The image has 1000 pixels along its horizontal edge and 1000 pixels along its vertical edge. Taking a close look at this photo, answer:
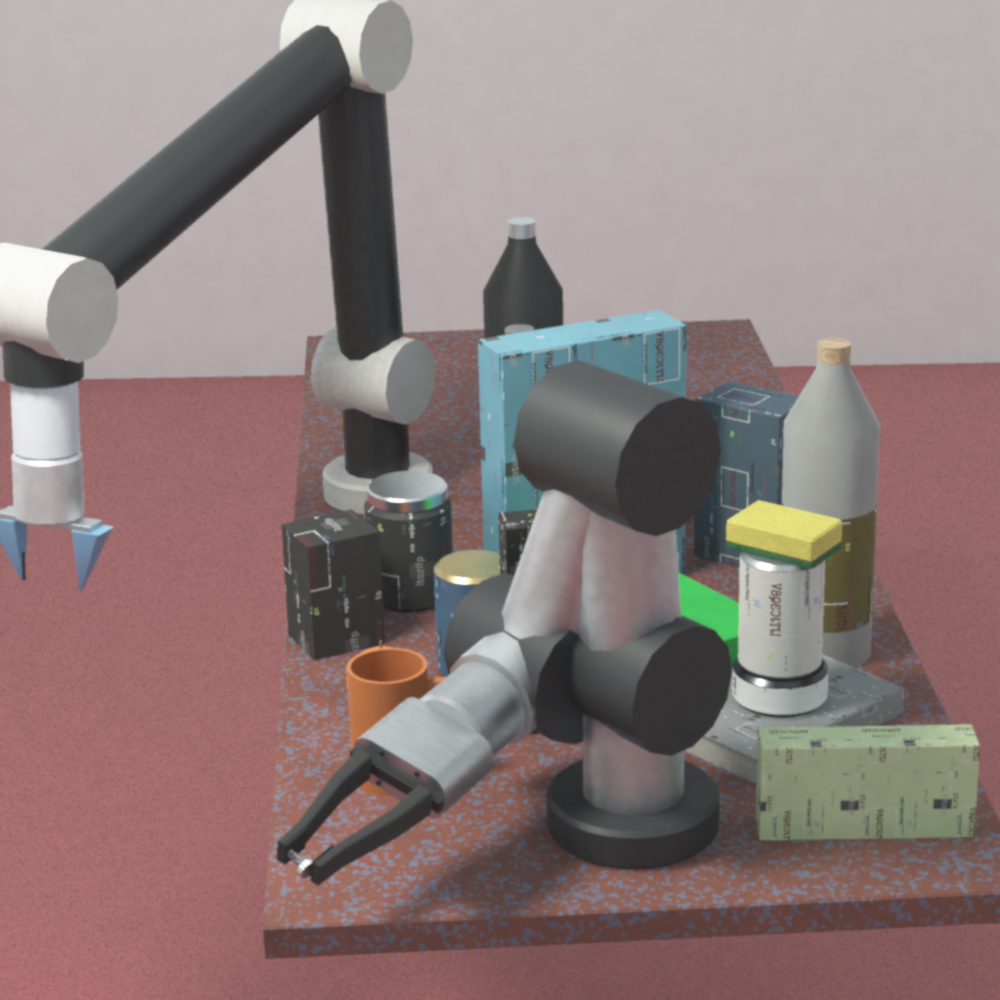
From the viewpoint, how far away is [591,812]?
1903 millimetres

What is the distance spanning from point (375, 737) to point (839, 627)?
56.9 cm

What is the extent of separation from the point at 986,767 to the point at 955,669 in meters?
0.319

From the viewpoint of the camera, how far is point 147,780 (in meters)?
3.418

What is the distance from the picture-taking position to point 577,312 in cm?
501.6

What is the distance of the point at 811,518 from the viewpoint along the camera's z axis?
6.702 feet

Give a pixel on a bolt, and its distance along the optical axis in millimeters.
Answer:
[303, 865], 1710 millimeters

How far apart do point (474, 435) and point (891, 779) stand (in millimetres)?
1023

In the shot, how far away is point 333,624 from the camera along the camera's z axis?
2.249 meters

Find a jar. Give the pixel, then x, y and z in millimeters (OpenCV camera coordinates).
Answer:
(410,535), at (-88, 35, 2313)

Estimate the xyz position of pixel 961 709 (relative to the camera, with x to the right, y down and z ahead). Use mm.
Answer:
(703, 319, 3565)

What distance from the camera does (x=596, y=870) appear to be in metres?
1.887

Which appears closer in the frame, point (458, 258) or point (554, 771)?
point (554, 771)

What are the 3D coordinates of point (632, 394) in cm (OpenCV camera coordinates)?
(10.0, -7.9, 176.2)

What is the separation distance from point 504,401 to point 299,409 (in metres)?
2.654

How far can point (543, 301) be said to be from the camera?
2533mm

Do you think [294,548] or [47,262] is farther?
[294,548]

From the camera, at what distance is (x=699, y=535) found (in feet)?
8.046

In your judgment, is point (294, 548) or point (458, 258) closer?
point (294, 548)
